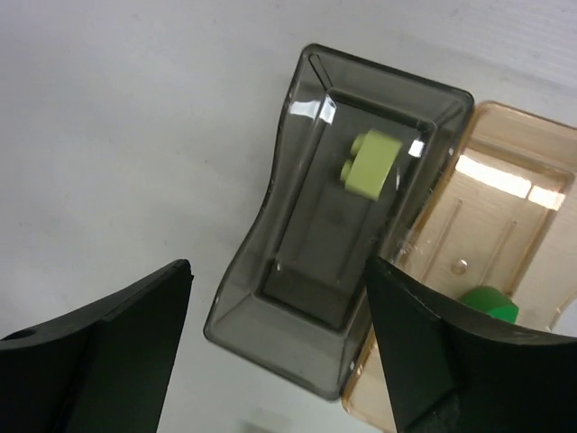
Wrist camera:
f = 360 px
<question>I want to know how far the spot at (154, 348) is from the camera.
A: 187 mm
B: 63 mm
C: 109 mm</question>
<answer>C</answer>
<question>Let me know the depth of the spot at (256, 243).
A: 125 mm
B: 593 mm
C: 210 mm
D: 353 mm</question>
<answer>C</answer>
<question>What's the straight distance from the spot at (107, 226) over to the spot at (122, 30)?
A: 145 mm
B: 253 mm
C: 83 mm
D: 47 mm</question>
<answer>A</answer>
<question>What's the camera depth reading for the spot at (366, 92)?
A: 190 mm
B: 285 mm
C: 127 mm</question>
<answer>A</answer>
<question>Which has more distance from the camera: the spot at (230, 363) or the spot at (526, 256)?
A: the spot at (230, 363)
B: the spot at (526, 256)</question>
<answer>A</answer>
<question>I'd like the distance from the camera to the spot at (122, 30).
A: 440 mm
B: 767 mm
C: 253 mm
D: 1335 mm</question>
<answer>C</answer>
